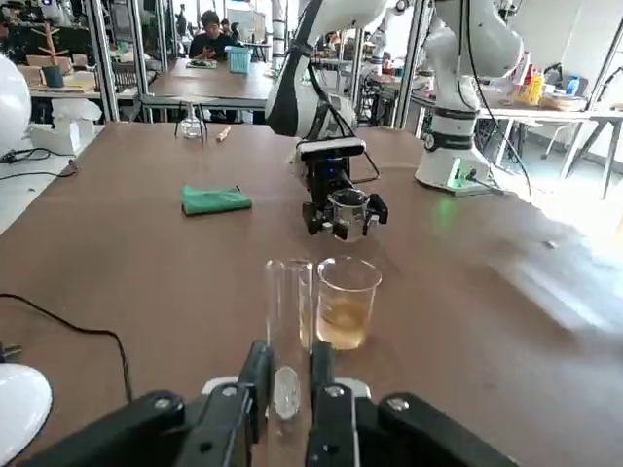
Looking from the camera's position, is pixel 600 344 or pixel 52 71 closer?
pixel 600 344

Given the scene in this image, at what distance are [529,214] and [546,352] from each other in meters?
0.514

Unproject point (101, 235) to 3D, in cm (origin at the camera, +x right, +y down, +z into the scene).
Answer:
(-38.7, -0.5, 68.7)

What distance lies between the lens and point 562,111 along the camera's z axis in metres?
2.676

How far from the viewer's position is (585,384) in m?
0.461

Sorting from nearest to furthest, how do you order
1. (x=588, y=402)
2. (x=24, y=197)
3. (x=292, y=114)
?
(x=588, y=402)
(x=292, y=114)
(x=24, y=197)

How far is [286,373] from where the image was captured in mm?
142

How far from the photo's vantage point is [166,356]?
451 millimetres

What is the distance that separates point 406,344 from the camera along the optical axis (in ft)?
1.638

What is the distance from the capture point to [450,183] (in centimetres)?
100.5

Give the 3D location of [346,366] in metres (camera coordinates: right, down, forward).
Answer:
(0.040, 0.155, 0.460)

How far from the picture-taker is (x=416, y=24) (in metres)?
1.348

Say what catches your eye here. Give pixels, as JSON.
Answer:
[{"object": "clear tube", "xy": [288, 291]}]

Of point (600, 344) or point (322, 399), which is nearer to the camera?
point (322, 399)

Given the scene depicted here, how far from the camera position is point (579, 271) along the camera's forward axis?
0.698 metres

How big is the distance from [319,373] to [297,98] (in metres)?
0.660

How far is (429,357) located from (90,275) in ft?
1.678

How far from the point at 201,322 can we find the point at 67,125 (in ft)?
3.170
